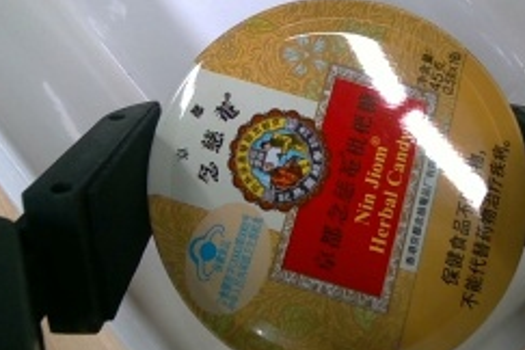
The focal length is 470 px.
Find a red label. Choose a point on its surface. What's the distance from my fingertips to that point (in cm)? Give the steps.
Where the fingertips would meet: pixel (330, 144), depth ≈ 11.2 cm
Red label: pixel (346, 225), depth ≈ 8.2 cm
Ahead = object depth − fingertip depth = 8.2 − 11.2 = -3.0 cm
Right of the fingertips ≈ 0.1 cm
Down from the fingertips ≈ 1.3 cm
Straight-line distance = √(ahead² + right² + down²) = √((-3.0)² + 0.1² + 1.3²) = 3.3 cm
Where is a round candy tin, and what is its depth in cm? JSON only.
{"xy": [340, 169], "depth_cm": 8.3}
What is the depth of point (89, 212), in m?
0.066
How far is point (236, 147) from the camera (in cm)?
8.4
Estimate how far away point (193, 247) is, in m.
0.082
